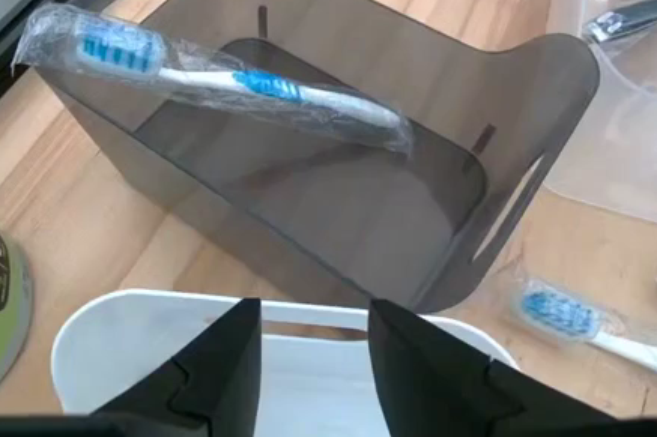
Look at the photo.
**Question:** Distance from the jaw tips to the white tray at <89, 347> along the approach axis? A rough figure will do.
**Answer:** Around 25 mm forward.

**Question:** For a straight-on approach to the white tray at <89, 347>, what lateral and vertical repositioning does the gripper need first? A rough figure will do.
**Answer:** 64 mm left and 22 mm down, roughly.

